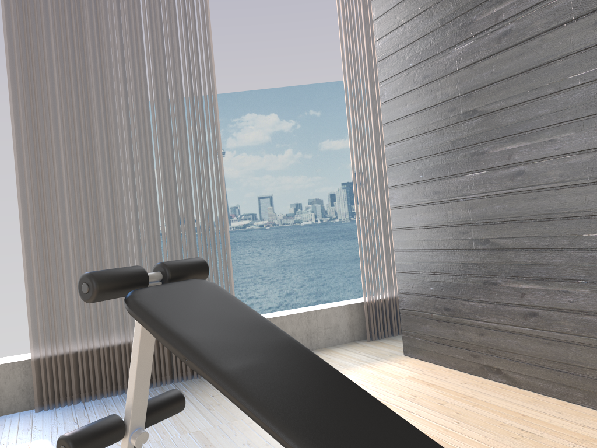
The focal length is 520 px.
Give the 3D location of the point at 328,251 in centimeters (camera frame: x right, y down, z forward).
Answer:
(187, 169, 3228)

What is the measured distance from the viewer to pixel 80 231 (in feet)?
9.08

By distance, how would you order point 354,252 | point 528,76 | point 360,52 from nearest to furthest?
1. point 528,76
2. point 360,52
3. point 354,252

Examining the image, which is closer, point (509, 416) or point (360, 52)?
point (509, 416)

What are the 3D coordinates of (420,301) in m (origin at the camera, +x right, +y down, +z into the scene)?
(0.69, 0.44, 2.93)

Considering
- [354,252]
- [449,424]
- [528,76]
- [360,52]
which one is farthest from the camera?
[354,252]

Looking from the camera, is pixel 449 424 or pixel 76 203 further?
pixel 76 203

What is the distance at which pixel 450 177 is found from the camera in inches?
104

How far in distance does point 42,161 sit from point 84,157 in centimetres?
21

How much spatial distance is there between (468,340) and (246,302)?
3057 cm

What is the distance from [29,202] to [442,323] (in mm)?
2254

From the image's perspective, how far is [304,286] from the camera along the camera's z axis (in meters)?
32.4

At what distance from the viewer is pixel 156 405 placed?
168cm

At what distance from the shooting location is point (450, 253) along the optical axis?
268 centimetres

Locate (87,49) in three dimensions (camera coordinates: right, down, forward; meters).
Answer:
(-1.16, -0.96, 2.84)

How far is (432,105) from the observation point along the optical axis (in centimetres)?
272

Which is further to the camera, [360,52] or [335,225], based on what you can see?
[335,225]

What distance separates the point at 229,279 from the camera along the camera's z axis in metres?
3.12

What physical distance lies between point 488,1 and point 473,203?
92cm

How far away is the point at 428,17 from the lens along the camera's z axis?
8.84 feet

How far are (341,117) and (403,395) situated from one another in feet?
101

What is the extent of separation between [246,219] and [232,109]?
23.0ft

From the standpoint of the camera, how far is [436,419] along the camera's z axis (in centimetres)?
208
